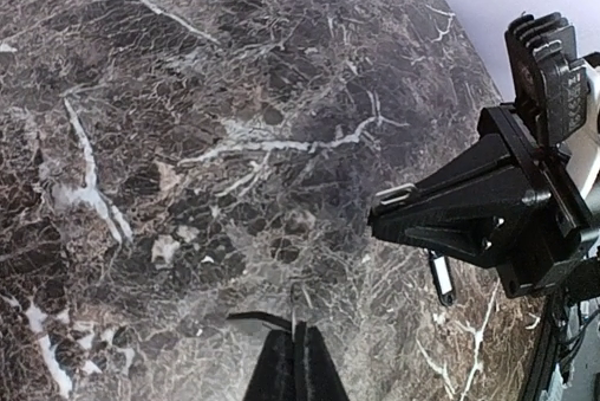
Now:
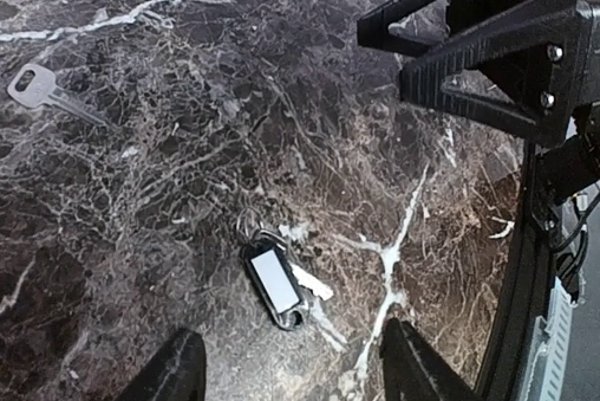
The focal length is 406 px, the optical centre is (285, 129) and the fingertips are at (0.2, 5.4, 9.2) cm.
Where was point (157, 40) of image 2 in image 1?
[373, 162]
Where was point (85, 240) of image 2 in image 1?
[344, 325]
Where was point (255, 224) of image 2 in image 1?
[423, 312]
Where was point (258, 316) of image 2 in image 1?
[420, 374]
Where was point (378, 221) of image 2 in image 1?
[475, 312]
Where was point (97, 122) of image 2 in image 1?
[347, 233]
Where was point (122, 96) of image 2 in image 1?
[359, 211]
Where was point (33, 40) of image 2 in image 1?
[299, 152]
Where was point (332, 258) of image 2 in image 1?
[454, 337]
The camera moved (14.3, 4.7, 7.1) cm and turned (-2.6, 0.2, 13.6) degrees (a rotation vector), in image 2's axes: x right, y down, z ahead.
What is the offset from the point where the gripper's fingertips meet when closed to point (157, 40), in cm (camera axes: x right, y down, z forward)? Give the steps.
In image 1: (373, 162)
Lens distortion: small
With the camera's turn undone = (373, 162) rotated by (2.6, -0.2, -13.6) degrees = (375, 122)
Disparity in x = 375 - 157 = 218 px
Pixels from centre = 375 - 285 = 90 px
Depth = (focal length * move right - pixels from centre * move ahead) / disparity = (406 * 14.3 - 90 * 7.1) / 218 = (5805.8 - 639) / 218 = 5166.8 / 218 = 23.7 cm
Right of the camera ~ -7.8 cm
Down from the camera ~ -5.4 cm
Offset = (right, down, depth) - fingertips = (-7.8, -5.4, 23.7) - (0.2, 5.4, 9.2) = (-8.0, -10.8, 14.5) cm
Is that point where the fingertips would close? no
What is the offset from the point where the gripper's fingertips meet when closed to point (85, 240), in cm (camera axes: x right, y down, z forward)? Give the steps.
In image 1: (344, 325)
Lens distortion: too large to triangulate
Estimated depth ~ 15.2 cm
Right of the camera ~ -8.4 cm
Down from the camera ~ 4.6 cm
Offset = (right, down, depth) - fingertips = (-8.4, 4.6, 15.2) - (0.2, 5.4, 9.2) = (-8.6, -0.8, 6.0) cm
Is that point where the fingertips would close? no
